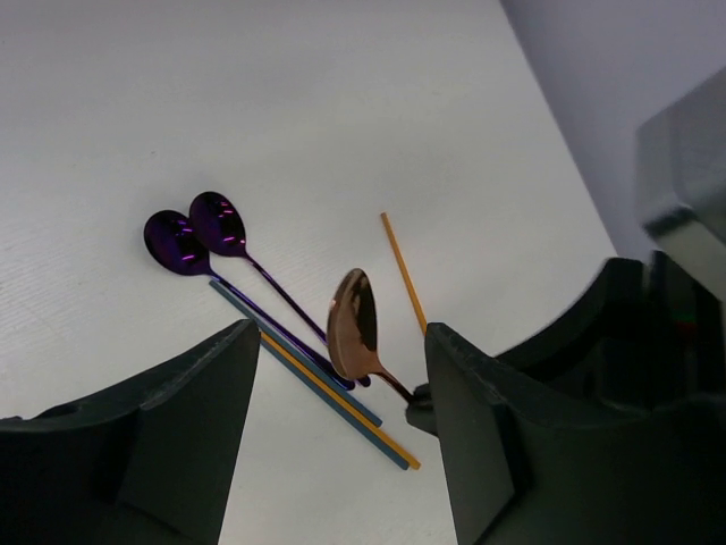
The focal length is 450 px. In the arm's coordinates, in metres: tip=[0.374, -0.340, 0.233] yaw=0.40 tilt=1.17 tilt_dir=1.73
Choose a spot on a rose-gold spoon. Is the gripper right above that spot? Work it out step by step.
Rose-gold spoon: at (352, 317)
Spot straight below the gripper: (326, 333)
Gap right in the image ≈ 0.012 m
Gap up in the image ≈ 0.007 m
Image right, in the arm's axes = (cos(yaw), sin(yaw)) = (cos(0.40), sin(0.40)) = (0.921, 0.389)
Image up, in the arm's axes = (-sin(yaw), cos(yaw)) = (-0.389, 0.921)
Move = gap right × image right + gap up × image up = 0.012 × (0.921, 0.389) + 0.007 × (-0.389, 0.921) = (0.008, 0.011) m
Target = tip + move = (0.374, -0.340) + (0.008, 0.011) = (0.382, -0.329) m
Distance to move = √(0.008² + 0.011²) = 0.014 m
Lined up (within 0.02 m)? 0.014 < 0.02, so yes
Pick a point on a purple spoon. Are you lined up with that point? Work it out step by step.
Purple spoon: at (172, 244)
Spot straight below the gripper: (326, 333)
Gap right in the image ≈ -0.039 m
Gap up in the image ≈ 0.075 m
Image right, in the arm's axes = (cos(yaw), sin(yaw)) = (cos(0.40), sin(0.40)) = (0.921, 0.389)
Image up, in the arm's axes = (-sin(yaw), cos(yaw)) = (-0.389, 0.921)
Move = gap right × image right + gap up × image up = -0.039 × (0.921, 0.389) + 0.075 × (-0.389, 0.921) = (-0.065, 0.054) m
Target = tip + move = (0.374, -0.340) + (-0.065, 0.054) = (0.309, -0.286) m
Distance to move = √((-0.065)² + 0.054²) = 0.085 m
Lined up (within 0.02 m)? 0.085 ≥ 0.02, so no
